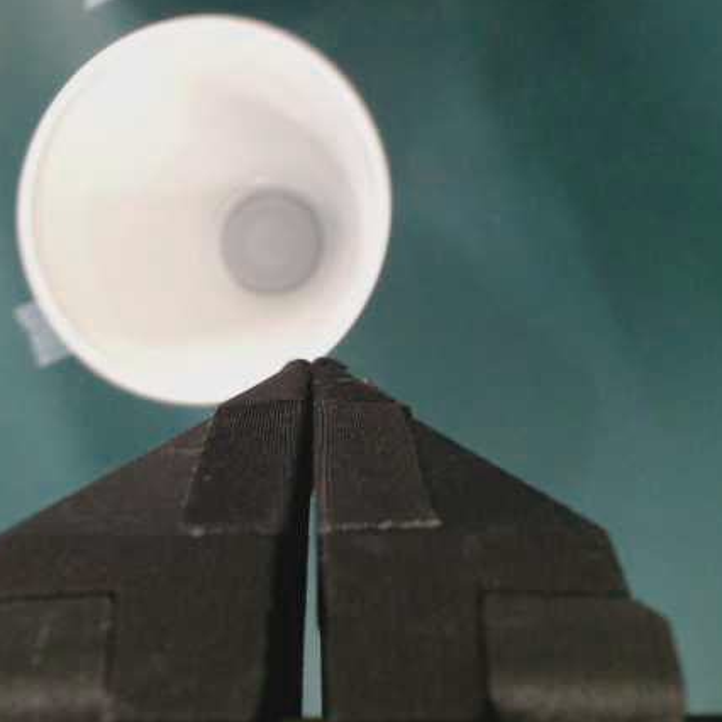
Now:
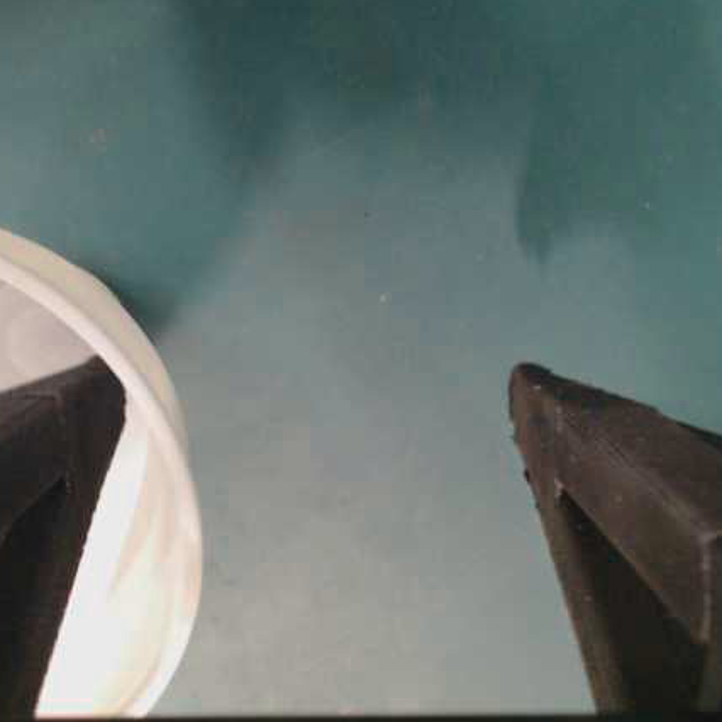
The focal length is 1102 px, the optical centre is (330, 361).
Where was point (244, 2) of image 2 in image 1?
[421, 21]
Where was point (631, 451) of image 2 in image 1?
on the gripper
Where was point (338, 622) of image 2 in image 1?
hidden
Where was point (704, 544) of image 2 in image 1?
on the gripper
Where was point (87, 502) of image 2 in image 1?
on the gripper
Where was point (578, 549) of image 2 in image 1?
on the gripper
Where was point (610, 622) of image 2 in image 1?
on the gripper
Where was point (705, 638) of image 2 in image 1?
on the gripper
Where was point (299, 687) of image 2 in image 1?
hidden
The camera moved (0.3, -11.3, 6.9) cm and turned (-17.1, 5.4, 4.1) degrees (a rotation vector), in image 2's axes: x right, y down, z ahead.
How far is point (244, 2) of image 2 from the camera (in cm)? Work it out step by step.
Same point in image 1: (421, 21)
Lens distortion: small
Corrected for the turn = (421, 21) rotated by (17.1, -5.4, -4.1) degrees = (281, -391)
Shift in y = -391 - 2 = -393 px
Pixels from centre = -391 - 361 = -752 px
Depth = (focal length · move down - pixels from centre · move ahead) / shift = (1102 · (-11.3) - (-752) · 6.9) / (-393) = (-12452.6 - (-5188.8)) / (-393) = -7263.8 / (-393) = 18.5 cm
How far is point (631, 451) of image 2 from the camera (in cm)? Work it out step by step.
Same point in image 1: it moves with the camera, so can't triangulate
Depth by eye ≈ 11.3 cm
